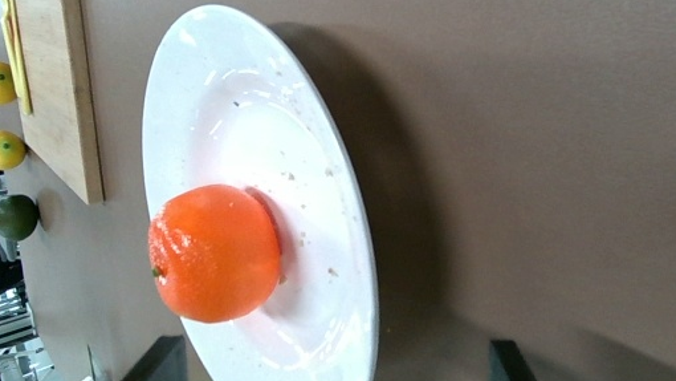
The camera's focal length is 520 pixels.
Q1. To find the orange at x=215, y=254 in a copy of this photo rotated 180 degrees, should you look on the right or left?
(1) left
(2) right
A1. 2

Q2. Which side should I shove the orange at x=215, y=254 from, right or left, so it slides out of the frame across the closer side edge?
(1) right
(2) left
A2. 1

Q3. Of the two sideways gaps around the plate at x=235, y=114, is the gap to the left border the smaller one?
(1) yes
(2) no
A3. 1

